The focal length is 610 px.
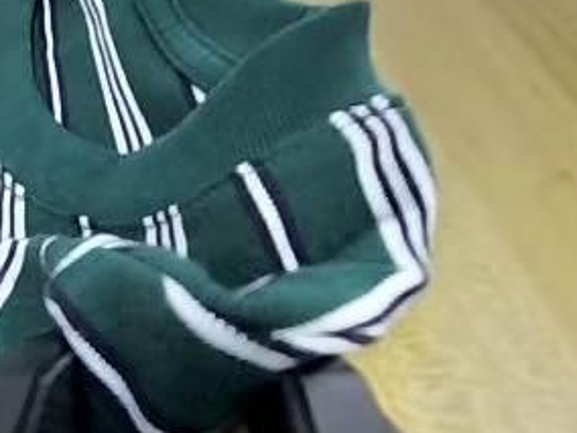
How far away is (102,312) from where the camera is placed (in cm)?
7.5

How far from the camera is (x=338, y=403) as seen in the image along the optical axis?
2.71 inches

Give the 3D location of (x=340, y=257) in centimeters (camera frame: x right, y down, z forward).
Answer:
(0.7, 0.6, 8.7)

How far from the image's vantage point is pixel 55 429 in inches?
2.64

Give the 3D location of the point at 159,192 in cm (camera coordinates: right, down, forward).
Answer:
(-2.2, -0.4, 10.5)

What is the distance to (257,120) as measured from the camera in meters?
0.104

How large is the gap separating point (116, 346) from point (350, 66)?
0.206ft

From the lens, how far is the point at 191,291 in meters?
0.075

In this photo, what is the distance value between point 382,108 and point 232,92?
2.5 centimetres

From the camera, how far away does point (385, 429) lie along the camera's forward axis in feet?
0.221

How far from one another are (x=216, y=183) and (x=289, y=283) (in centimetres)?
2.6

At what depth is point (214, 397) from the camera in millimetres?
75

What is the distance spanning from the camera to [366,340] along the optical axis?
0.080m

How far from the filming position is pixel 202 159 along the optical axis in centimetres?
10.4

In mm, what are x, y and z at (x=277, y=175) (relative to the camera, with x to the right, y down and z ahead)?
(-2, -6, 92)

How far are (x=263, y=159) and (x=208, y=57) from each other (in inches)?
1.38

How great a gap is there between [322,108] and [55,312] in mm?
54

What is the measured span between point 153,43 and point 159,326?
77mm
